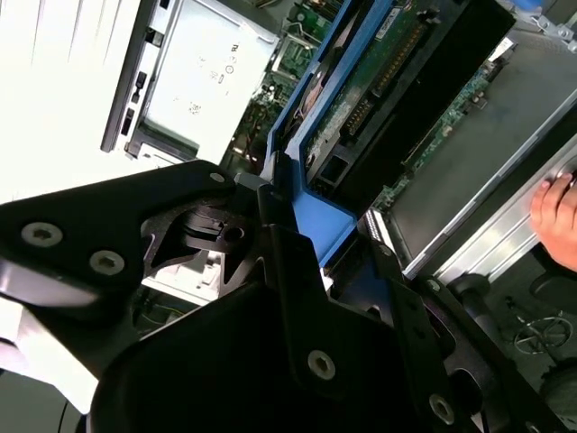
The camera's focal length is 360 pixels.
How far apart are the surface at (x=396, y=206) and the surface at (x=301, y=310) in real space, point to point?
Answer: 18.2 inches.
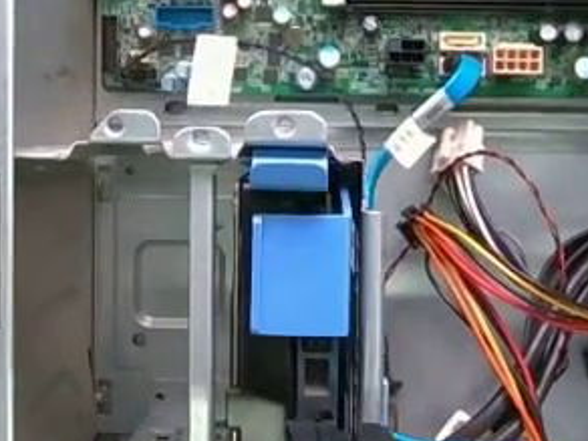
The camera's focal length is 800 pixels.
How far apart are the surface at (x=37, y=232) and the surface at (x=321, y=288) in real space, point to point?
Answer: 4.7 inches.
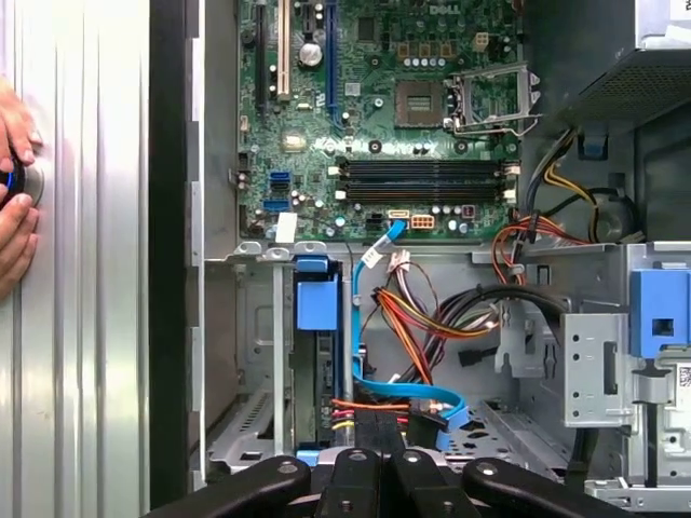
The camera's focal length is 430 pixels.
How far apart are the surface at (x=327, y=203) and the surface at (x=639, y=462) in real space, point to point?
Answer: 10.9 inches.
